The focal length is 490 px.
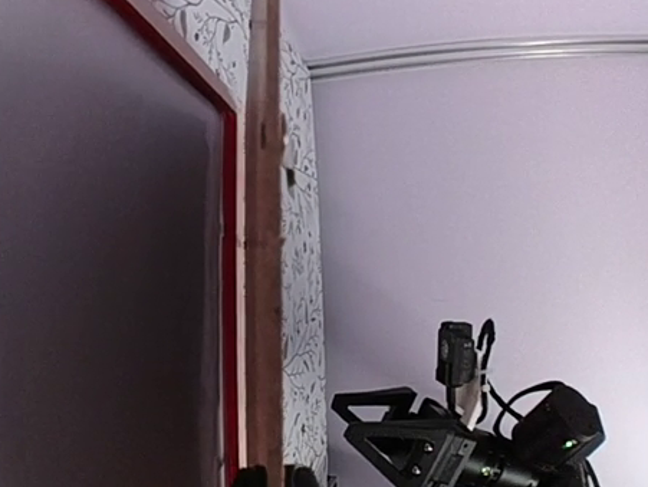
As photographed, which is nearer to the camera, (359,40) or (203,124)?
(203,124)

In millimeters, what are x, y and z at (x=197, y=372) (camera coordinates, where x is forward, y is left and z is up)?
(339, 91, -94)

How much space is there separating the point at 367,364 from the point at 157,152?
0.59 m

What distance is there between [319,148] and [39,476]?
0.74 metres

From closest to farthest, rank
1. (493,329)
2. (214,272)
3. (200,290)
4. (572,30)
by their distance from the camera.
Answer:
(200,290)
(214,272)
(493,329)
(572,30)

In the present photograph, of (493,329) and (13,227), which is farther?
(493,329)

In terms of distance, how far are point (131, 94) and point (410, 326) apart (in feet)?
2.05

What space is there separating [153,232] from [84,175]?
0.239 feet

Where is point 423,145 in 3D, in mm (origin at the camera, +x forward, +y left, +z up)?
(824, -172, 167)

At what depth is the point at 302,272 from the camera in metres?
0.67

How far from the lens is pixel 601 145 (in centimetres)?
76.4

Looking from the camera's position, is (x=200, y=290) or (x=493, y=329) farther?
(x=493, y=329)

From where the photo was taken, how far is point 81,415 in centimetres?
21.0

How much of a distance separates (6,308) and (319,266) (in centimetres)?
61.5

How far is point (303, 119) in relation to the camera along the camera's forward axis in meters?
0.75

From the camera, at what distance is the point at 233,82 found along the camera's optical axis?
453mm

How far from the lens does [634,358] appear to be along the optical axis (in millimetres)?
718

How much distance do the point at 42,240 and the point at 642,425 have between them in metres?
0.91

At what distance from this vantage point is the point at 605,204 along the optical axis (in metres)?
0.75

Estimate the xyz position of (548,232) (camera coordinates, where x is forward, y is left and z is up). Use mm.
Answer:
(771, -379, 18)

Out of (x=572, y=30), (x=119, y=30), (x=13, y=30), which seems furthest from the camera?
(x=572, y=30)

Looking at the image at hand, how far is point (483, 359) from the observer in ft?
1.33

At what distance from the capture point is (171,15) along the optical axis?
332 millimetres
